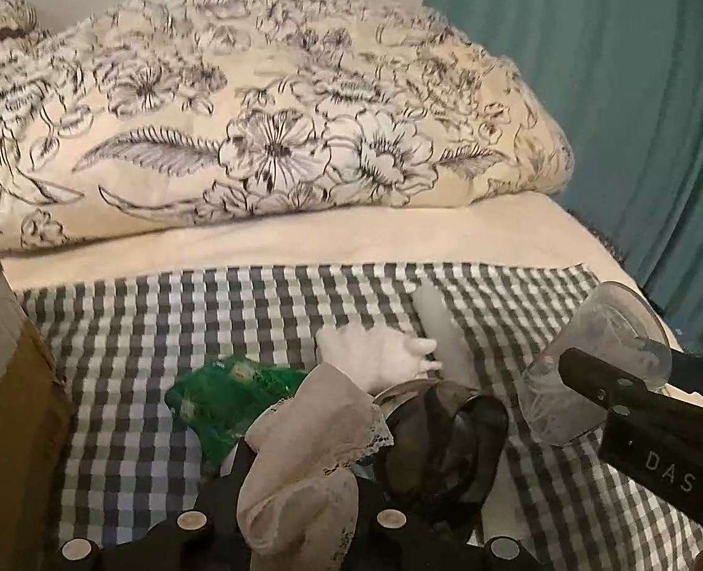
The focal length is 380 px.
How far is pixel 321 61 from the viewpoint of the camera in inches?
16.57

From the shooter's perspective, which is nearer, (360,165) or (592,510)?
(592,510)

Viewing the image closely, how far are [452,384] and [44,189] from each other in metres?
0.36

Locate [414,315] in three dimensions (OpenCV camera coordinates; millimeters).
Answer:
(49, 22, 293)

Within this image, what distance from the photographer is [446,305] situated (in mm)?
301

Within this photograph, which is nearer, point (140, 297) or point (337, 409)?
point (337, 409)

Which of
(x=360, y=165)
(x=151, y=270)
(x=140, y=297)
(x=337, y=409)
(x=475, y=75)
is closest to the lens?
(x=337, y=409)

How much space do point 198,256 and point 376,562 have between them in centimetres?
30.7

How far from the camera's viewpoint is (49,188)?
0.26 metres

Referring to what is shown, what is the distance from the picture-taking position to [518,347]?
0.925 feet

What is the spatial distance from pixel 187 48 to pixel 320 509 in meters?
0.45

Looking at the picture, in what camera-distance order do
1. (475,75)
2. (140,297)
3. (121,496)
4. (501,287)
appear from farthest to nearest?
(475,75) → (501,287) → (140,297) → (121,496)

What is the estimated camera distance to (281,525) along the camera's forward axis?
6.6cm

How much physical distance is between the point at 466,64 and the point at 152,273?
20.00 inches

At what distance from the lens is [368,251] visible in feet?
1.16

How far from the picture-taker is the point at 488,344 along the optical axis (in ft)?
0.91

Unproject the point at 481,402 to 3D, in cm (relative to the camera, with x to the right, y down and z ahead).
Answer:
(6.1, 5.0, 16.1)

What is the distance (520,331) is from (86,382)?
0.33m

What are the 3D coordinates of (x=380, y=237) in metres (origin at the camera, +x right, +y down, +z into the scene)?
(0.029, -0.048, 0.379)

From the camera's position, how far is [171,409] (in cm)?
19.3

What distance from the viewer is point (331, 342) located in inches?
8.23

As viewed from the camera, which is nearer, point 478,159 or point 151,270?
point 151,270

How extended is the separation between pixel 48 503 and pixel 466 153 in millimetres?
512
